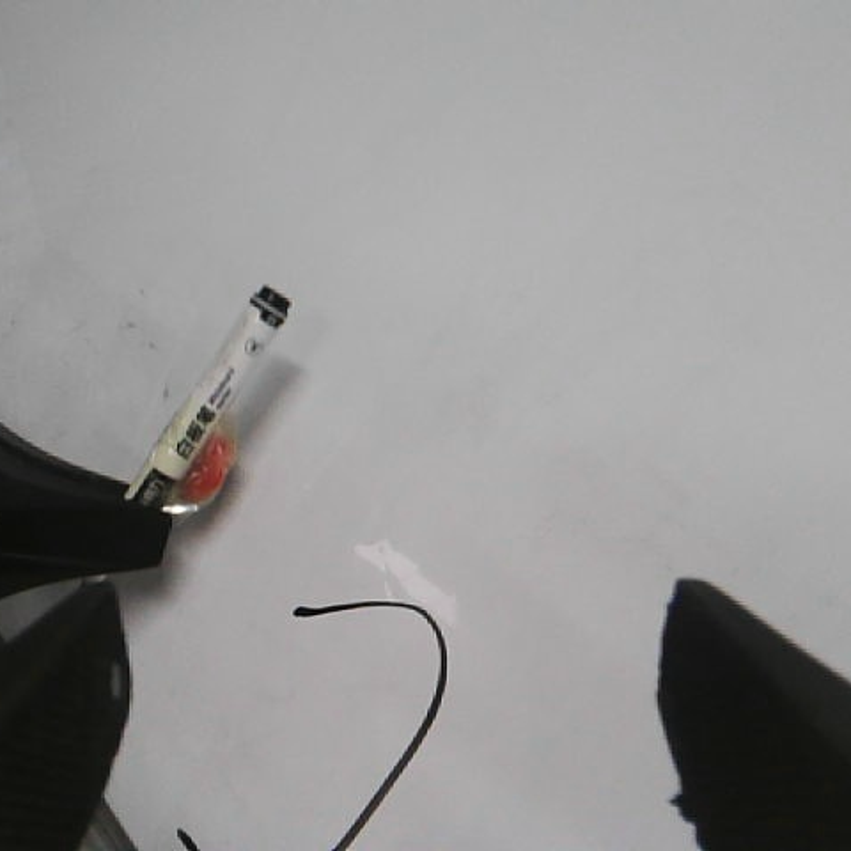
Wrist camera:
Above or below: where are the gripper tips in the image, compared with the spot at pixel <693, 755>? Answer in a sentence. The gripper tips appear above the spot at pixel <693, 755> in the image.
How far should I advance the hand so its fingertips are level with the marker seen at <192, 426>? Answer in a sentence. Measured along the approach axis, the fingertips are short of the marker seen at <192, 426> by 20.5 centimeters.
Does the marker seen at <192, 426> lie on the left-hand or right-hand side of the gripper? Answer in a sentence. Relative to the end effector, the marker seen at <192, 426> falls on the left.
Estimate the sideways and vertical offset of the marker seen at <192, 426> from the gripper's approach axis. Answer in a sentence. Move the gripper 7.8 centimeters to the left and 5.0 centimeters down.
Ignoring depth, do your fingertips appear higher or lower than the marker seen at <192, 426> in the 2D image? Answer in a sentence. The fingertips are lower in the 2D image.
